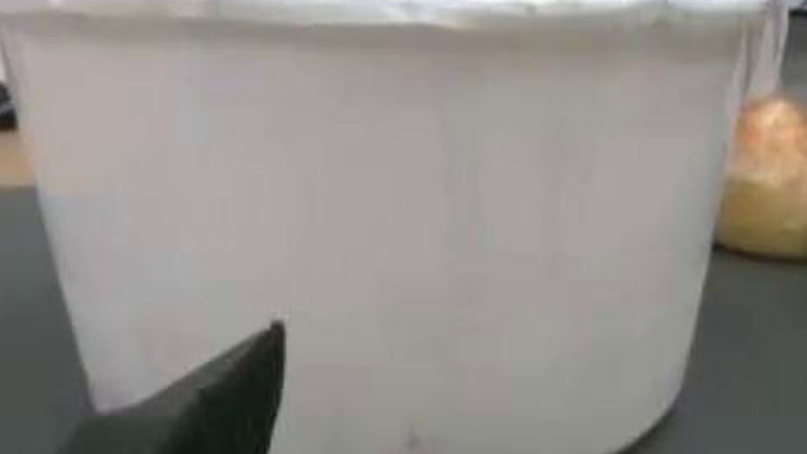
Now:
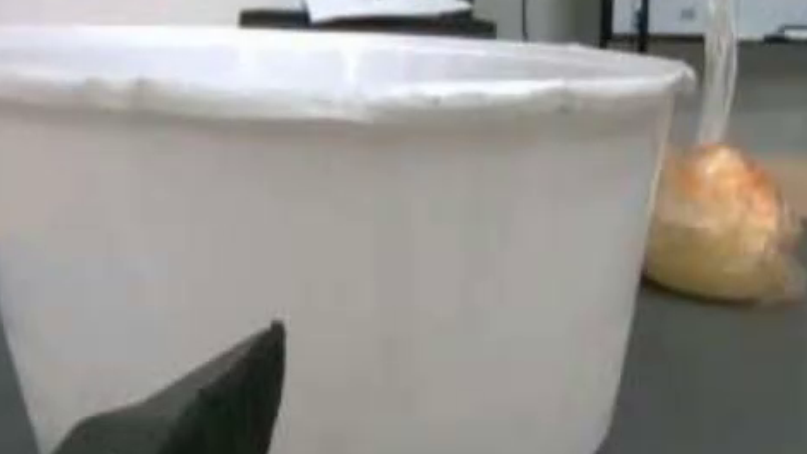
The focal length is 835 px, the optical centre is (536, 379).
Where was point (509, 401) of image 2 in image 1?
[588, 348]
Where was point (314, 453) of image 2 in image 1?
[386, 401]
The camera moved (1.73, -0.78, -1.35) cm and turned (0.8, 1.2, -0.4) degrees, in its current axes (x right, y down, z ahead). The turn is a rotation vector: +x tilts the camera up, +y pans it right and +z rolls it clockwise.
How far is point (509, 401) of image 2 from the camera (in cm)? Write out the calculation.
Same point in image 1: (588, 348)
Lens distortion: small
Corrected for the turn = (588, 348) rotated by (-0.8, -1.2, 0.4) degrees = (571, 360)
Parallax in x = 571 - 509 = 62 px
Pixels from centre = 571 - 536 = 35 px
Depth = (focal length * move right - pixels from centre * move ahead) / parallax = (835 * 1.73 - 35 * (-1.35)) / 62 = (1444.55 - (-47.25)) / 62 = 1491.8 / 62 = 24.1 cm
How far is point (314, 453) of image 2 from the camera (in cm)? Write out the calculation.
Same point in image 1: (386, 401)
Lens distortion: small, but non-square pixels can throw off triangulation
Estimated depth ≈ 22.2 cm
